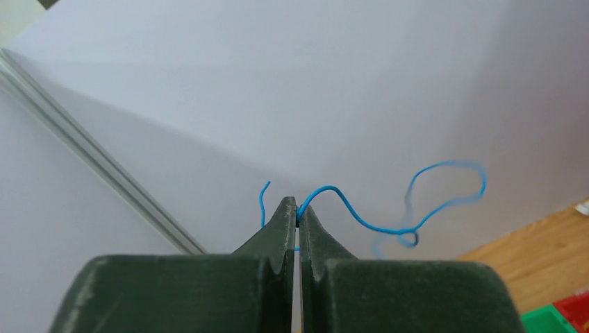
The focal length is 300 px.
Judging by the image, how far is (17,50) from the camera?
0.52 m

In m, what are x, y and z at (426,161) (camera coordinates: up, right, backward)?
(0.018, 0.279, -0.660)

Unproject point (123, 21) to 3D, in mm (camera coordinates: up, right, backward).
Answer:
(255, -302, -509)

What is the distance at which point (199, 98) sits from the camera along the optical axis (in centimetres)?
57.6

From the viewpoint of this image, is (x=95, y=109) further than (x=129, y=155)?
No

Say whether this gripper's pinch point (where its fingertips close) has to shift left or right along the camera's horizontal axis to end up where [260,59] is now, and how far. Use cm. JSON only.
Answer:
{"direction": "left", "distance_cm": 7.1}

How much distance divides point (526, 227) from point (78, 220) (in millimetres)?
1061

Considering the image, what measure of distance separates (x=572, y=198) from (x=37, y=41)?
1178 millimetres

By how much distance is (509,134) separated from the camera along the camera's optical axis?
64.1cm

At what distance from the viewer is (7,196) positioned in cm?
61.2

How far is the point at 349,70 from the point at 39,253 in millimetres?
794

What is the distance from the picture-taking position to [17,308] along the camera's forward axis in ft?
2.42

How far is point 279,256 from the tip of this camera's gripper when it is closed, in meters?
0.07

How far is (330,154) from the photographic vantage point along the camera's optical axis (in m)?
0.64

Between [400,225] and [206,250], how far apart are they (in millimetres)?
480

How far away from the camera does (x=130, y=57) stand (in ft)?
1.76

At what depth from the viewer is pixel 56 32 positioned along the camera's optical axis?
0.51m

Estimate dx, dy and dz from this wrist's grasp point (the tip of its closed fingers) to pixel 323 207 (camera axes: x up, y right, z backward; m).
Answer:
(-0.070, 0.055, -0.550)

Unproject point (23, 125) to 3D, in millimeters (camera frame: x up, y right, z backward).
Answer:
(83, -519, -556)

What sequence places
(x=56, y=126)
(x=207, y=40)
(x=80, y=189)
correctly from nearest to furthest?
(x=207, y=40) → (x=56, y=126) → (x=80, y=189)

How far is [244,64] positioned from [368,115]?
0.861 ft

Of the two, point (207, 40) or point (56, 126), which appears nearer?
point (207, 40)

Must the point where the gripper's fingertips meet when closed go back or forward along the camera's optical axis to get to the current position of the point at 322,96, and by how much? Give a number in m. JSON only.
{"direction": "forward", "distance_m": 0.437}

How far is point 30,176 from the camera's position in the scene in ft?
1.96

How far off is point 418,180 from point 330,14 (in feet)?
1.30

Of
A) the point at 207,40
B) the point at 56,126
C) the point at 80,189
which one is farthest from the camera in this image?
the point at 80,189

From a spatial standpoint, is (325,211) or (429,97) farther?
(325,211)
